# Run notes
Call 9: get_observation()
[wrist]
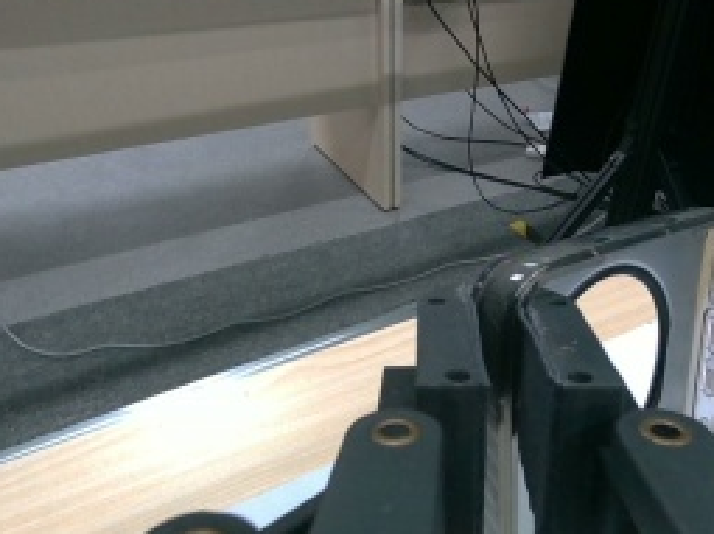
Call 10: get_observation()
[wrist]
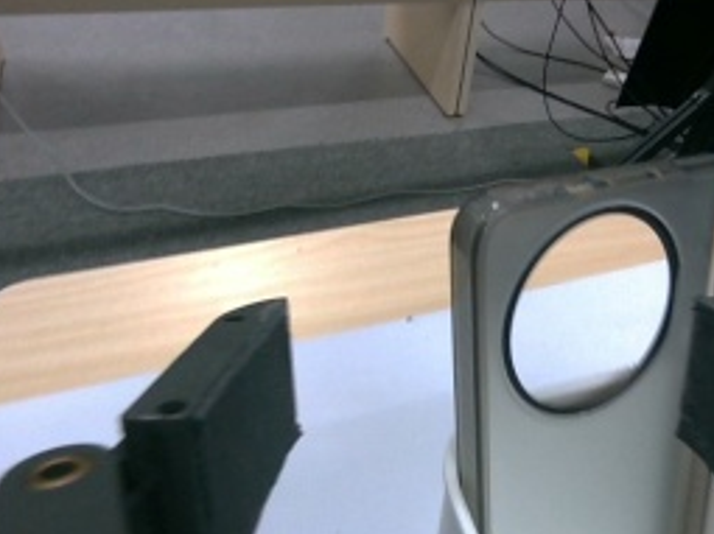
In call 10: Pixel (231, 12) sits 224.9 centimetres from the camera.
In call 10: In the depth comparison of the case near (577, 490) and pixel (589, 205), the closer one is pixel (589, 205).
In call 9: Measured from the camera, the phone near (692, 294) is 11.7 centimetres away.
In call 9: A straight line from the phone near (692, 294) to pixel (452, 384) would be 7.1 centimetres long.
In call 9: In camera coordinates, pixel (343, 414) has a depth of 34.6 centimetres.
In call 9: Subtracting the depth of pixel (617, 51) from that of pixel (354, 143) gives 55.6 centimetres.
